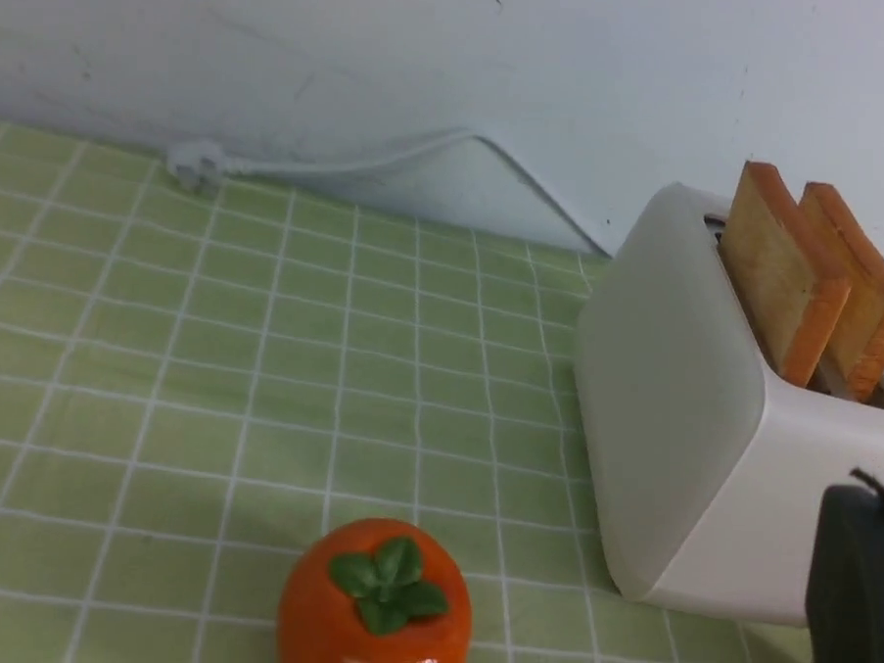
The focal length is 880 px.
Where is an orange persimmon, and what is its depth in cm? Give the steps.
Location: (317, 608)
Edge pixels: (284, 591), (467, 591)
Size in the image = 467 - 284 = 183 px
Real size ≈ 7.8 cm
Distance = focal length · real size / size in the image = 880 · 7.8 / 183 = 37.5 cm
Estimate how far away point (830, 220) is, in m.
0.454
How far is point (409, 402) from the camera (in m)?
0.558
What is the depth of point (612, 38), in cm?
63.5
